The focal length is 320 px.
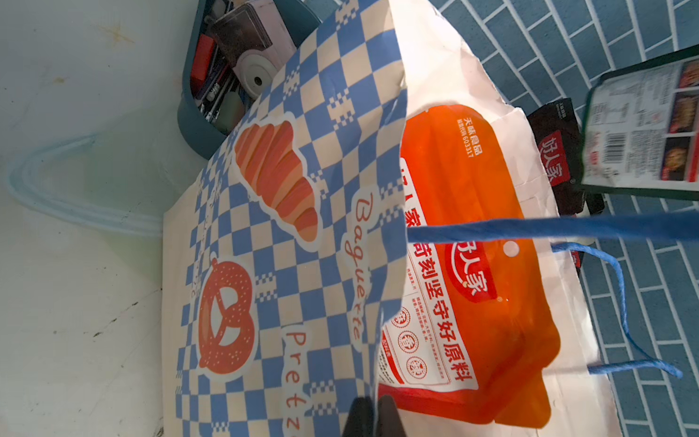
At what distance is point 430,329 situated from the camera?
0.680 ft

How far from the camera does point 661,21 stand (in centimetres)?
45.8

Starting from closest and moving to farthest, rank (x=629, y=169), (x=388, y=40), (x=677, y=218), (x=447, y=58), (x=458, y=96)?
(x=677, y=218) < (x=388, y=40) < (x=447, y=58) < (x=458, y=96) < (x=629, y=169)

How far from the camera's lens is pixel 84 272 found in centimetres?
26.3

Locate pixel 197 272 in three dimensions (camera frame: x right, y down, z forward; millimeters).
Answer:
(-101, 34, 220)

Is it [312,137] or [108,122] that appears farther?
[108,122]

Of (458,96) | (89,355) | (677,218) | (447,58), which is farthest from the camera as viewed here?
(89,355)

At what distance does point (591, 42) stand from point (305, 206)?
2.005 ft

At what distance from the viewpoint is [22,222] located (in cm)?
25.0

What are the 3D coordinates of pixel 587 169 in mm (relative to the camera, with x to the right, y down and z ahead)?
(347, -66, 432)

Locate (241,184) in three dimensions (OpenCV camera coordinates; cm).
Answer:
(-5.7, -1.7, 17.4)

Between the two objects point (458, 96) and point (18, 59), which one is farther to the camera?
point (18, 59)

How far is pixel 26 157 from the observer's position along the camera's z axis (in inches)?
10.33

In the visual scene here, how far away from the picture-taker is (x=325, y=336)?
0.128 metres

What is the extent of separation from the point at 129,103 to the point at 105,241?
12.8cm

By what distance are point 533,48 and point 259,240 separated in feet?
1.860

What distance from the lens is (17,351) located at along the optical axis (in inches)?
9.06

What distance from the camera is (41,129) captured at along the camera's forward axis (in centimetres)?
27.4

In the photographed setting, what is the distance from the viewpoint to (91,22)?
32.1 cm

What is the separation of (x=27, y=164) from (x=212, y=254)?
185 mm

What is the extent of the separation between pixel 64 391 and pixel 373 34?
300 mm

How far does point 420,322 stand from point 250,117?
0.157 m

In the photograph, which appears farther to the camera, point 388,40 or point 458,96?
point 458,96
